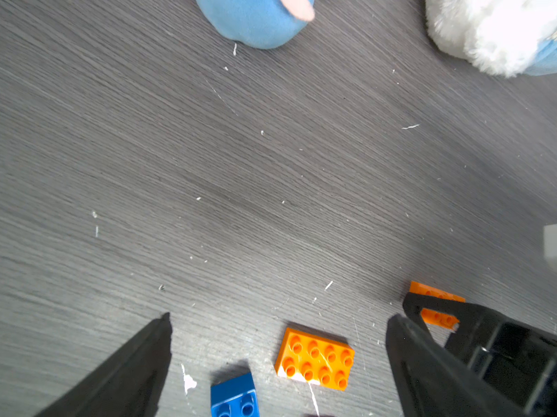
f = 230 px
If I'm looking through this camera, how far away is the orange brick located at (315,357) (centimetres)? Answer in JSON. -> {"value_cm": 18.9}
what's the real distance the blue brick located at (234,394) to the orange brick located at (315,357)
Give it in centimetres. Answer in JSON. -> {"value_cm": 6.5}
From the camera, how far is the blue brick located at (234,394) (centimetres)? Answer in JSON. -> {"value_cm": 16.5}
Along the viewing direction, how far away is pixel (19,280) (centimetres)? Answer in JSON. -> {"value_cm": 14.3}
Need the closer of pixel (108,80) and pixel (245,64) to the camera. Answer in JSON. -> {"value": "pixel (108,80)"}
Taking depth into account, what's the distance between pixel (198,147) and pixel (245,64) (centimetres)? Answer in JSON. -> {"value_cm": 7.8}
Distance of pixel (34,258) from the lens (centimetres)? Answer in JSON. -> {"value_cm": 14.5}
